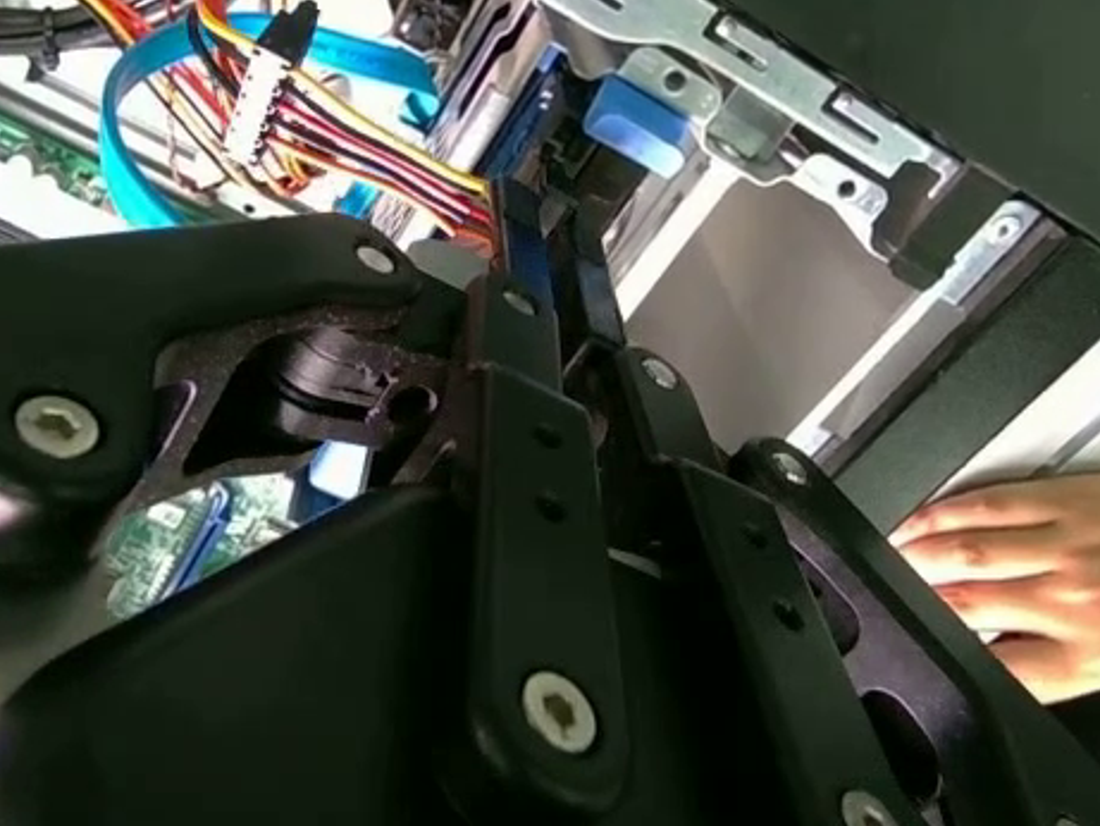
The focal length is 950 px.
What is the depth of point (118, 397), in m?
0.08
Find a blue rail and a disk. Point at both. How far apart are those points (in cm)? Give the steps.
Blue rail: pixel (638, 125), depth ≈ 15.2 cm
Disk: pixel (507, 65), depth ≈ 17.7 cm
Offset across the image ≈ 2.6 cm
Depth offset = 17.7 - 15.2 = 2.5 cm
Total distance = √(offset across the image² + depth offset²) = √(2.6² + 2.5²) = 3.6 cm
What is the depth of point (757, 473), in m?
0.12
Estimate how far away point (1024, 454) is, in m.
0.39
